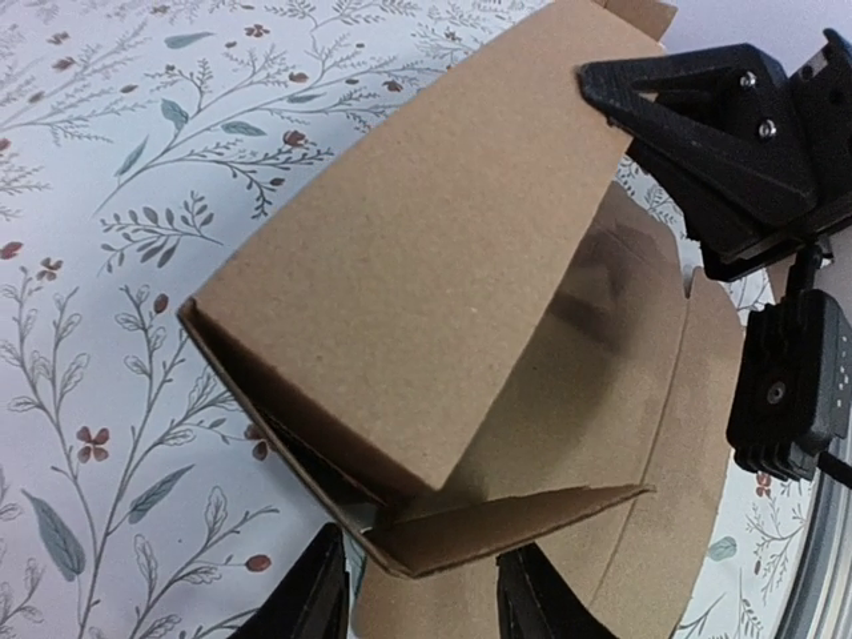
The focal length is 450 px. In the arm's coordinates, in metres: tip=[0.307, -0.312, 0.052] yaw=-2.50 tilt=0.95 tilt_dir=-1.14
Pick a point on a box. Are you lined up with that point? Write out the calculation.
Box: pixel (454, 380)
Spot straight below the gripper: (377, 542)
Offset right in the image ~ -0.007 m (measured parallel to the ground, though from here the point appears right of the landing spot)
Offset up in the image ~ 0.027 m
Image right, in the arm's axes = (cos(yaw), sin(yaw)) = (cos(-2.50), sin(-2.50)) = (-0.801, -0.598)
Image up, in the arm's axes = (-sin(yaw), cos(yaw)) = (0.598, -0.801)
Move = offset right * image right + offset up * image up = -0.007 * (-0.801, -0.598) + 0.027 * (0.598, -0.801) = (0.022, -0.017) m
New position = tip + move = (0.307, -0.312) + (0.022, -0.017) = (0.329, -0.329) m
Distance to move = sqrt(0.022**2 + (-0.017)**2) = 0.028 m
Lined up (within 0.02 m)? 0.028 >= 0.02, so no
